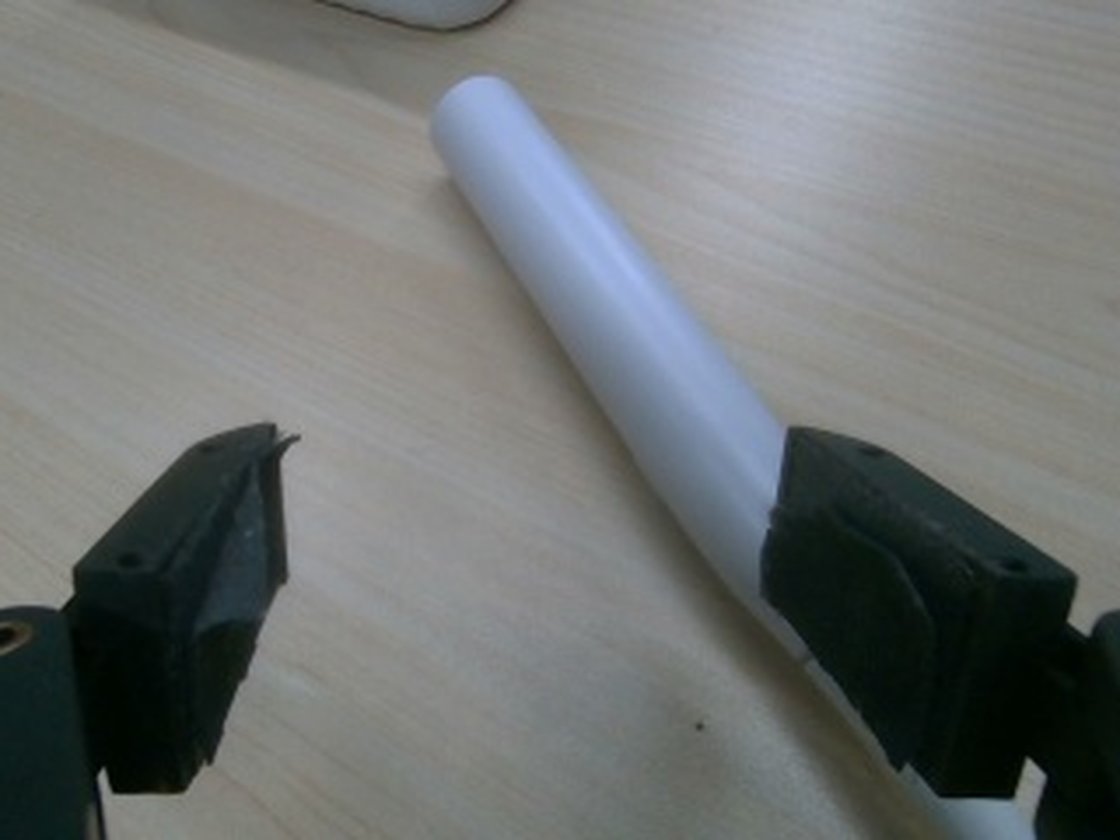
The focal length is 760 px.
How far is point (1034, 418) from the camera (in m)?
0.155
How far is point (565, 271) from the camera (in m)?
0.159
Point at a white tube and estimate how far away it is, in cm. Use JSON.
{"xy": [698, 428], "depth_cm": 13.7}
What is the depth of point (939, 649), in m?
0.068
